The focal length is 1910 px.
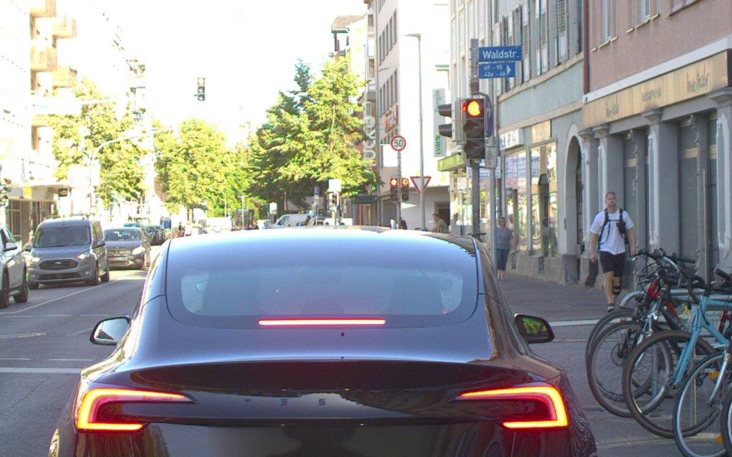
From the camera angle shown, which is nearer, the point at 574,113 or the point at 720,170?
the point at 720,170

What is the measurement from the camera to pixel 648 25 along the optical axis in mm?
35200

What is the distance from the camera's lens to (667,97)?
108ft

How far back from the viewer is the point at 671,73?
3246cm

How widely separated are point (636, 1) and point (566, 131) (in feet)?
29.7

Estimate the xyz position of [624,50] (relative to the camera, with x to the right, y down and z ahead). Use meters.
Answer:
(5.05, -3.45, 37.50)

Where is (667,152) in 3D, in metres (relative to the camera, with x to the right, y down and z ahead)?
(5.15, -1.28, 32.74)

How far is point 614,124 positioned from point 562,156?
339 inches

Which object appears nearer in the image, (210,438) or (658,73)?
(210,438)

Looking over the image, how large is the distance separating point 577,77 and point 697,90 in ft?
43.1

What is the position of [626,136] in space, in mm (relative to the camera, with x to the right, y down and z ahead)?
(5075, -1786, 37389)

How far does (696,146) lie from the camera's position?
32.4m

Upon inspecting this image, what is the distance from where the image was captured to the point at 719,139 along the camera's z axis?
3027 centimetres

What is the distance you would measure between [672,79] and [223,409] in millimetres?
27688

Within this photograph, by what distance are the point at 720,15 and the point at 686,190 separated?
13.4ft

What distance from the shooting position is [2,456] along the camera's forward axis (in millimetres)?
12063

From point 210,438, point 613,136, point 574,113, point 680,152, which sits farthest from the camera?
point 574,113

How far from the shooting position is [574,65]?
44078 mm

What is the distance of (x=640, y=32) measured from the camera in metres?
35.7

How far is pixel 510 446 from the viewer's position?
5898mm

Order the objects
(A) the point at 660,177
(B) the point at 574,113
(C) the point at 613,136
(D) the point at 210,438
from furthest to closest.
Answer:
(B) the point at 574,113 > (C) the point at 613,136 > (A) the point at 660,177 > (D) the point at 210,438

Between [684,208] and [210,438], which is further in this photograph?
[684,208]

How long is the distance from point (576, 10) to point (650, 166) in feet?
21.8
